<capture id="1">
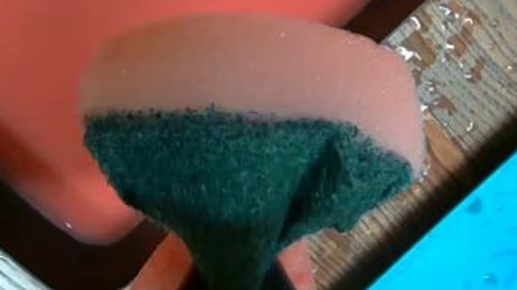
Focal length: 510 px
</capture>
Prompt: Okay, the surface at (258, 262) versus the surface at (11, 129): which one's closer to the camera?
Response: the surface at (258, 262)

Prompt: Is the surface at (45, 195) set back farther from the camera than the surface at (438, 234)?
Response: no

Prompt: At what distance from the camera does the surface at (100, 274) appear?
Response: 21.5 centimeters

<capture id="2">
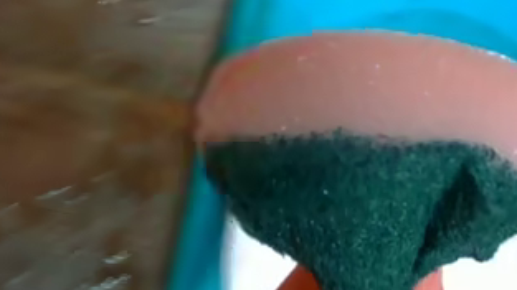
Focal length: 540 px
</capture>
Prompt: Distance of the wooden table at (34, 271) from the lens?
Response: 23.4 centimeters

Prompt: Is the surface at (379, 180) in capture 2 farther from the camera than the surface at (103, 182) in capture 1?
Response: no

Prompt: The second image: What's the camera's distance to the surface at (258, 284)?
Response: 24.1 centimeters

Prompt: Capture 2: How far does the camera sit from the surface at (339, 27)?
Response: 23.2 centimeters

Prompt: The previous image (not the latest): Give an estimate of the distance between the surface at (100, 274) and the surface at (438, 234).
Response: 16.7 centimeters

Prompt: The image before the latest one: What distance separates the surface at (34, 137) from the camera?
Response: 21.6 centimeters

